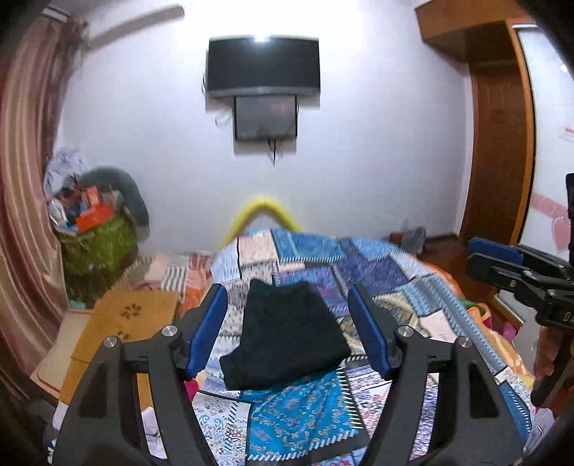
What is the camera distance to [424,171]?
65.94 inches

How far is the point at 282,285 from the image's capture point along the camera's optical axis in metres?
0.656

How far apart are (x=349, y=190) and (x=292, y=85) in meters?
0.870

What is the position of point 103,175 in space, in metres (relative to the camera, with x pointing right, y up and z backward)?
(-1.187, 0.361, -1.018)

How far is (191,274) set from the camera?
873 millimetres

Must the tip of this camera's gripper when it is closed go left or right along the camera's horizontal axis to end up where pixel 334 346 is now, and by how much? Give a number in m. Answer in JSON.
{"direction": "right", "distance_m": 0.095}

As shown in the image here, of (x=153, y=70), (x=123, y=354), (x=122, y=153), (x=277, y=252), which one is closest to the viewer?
(x=123, y=354)

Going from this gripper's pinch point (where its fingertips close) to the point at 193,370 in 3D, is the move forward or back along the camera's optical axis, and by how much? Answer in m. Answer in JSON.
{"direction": "back", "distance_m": 0.063}

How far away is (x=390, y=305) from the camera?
0.510 metres

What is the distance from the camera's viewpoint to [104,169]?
1.024 meters

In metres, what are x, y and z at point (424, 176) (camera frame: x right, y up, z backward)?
(1.236, 0.504, -1.693)

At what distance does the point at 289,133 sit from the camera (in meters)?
1.301

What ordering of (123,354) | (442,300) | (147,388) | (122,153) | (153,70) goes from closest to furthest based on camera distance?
(123,354) < (147,388) < (442,300) < (153,70) < (122,153)

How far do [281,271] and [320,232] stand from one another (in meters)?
1.047

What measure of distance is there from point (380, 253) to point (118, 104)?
184.3cm

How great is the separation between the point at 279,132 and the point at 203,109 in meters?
0.532

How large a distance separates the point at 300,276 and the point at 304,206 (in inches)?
38.05

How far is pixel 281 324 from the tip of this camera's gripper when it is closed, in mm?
433

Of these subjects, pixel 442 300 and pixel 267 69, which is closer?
pixel 442 300

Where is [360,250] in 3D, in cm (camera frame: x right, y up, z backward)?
(26.7, -6.8, -78.8)

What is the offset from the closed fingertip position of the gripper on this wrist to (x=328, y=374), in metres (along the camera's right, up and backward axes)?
(0.083, -0.258, -0.251)

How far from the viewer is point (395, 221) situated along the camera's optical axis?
1.818m

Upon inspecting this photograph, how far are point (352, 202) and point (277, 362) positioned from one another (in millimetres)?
1443

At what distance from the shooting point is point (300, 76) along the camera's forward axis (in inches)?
45.29

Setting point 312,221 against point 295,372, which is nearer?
point 295,372

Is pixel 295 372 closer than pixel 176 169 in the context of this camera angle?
Yes

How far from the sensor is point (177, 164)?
1306mm
